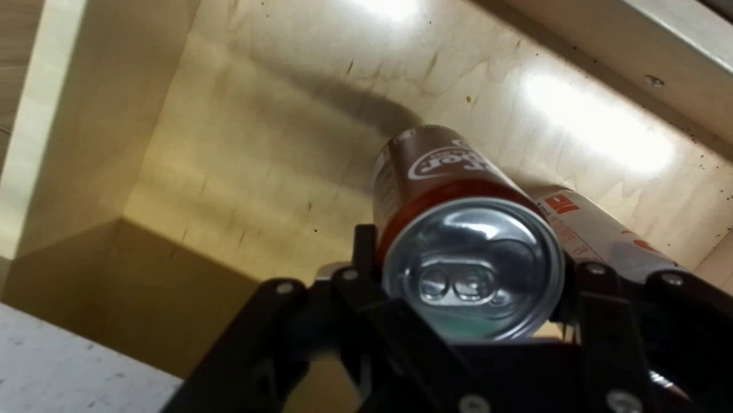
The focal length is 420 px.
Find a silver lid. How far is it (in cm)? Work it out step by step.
Location: (474, 261)
Edges: (383, 269), (563, 269)
Size in the image = 563 - 383 = 180 px
Physical size ~ 5.6 cm
Distance from the camera = focal length * physical size / size in the image = 420 * 5.6 / 180 = 13.1 cm
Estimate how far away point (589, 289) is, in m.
0.12
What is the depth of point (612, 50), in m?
0.20
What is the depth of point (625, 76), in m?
0.23
